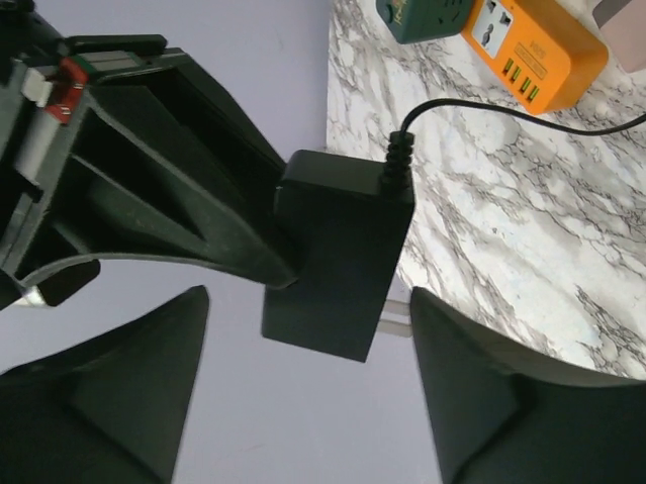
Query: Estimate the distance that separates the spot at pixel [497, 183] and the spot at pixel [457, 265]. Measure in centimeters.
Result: 15.1
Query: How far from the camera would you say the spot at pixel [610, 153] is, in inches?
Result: 10.8
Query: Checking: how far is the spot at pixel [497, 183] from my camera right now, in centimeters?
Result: 39.5
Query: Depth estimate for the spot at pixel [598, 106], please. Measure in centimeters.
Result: 27.3
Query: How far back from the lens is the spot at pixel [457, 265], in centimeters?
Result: 51.7
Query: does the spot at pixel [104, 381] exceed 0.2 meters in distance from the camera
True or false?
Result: false
